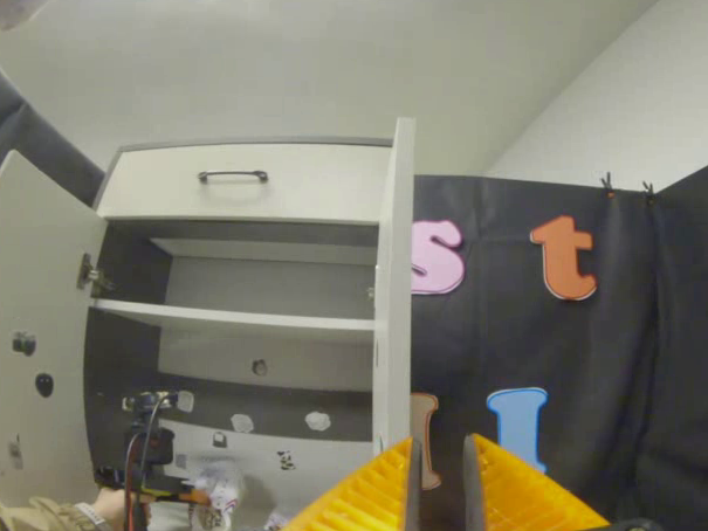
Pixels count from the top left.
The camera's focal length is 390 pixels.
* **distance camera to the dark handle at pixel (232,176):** 0.566 m
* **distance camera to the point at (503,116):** 2.119 m
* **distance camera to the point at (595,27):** 1.284 m
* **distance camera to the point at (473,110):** 2.104 m
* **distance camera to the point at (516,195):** 1.017 m
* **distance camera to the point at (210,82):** 1.853 m
